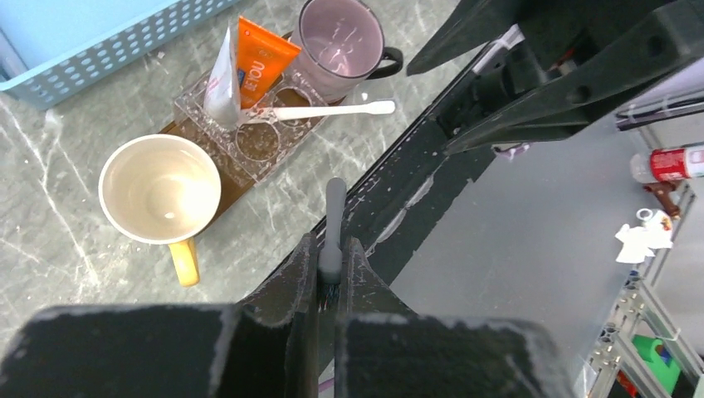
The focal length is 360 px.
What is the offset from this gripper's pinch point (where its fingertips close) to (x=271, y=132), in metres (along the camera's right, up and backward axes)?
(-0.065, 0.079, -0.171)

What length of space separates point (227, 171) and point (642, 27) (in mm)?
343

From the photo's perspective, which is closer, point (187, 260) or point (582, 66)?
point (582, 66)

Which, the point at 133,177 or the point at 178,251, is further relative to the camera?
the point at 133,177

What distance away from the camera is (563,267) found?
0.61 m

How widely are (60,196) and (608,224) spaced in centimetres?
82.8

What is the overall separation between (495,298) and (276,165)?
1.320ft

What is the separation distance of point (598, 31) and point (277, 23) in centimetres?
36.7

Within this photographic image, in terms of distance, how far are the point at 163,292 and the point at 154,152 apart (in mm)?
162

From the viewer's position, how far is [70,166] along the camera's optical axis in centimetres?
34.4

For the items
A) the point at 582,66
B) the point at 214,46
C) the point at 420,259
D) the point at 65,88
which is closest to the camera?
the point at 582,66

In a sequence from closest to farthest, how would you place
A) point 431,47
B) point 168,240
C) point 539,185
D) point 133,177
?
point 431,47 → point 168,240 → point 133,177 → point 539,185

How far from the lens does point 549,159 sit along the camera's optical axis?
61.1 centimetres

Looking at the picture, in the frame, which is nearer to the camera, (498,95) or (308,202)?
(308,202)

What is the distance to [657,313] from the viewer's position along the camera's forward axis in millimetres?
690

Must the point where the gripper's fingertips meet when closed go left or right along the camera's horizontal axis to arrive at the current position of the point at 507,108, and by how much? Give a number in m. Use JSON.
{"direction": "right", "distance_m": 0.091}

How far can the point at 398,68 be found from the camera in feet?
1.30

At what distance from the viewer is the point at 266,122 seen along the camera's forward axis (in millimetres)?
319

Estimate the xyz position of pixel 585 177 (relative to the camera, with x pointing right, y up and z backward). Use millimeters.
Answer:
(427, 43, -647)

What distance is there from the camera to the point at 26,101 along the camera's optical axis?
306 mm

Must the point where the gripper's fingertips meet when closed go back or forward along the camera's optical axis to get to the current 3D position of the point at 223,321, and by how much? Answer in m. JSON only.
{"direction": "back", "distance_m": 0.116}

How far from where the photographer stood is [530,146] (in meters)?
0.59

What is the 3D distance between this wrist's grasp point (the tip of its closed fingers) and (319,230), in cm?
29.6

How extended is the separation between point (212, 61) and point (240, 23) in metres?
0.18

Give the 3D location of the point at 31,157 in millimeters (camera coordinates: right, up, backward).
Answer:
(-301, 41, -333)

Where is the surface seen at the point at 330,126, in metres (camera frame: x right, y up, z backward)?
(-0.027, 0.095, -0.457)

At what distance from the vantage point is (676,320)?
0.73 m
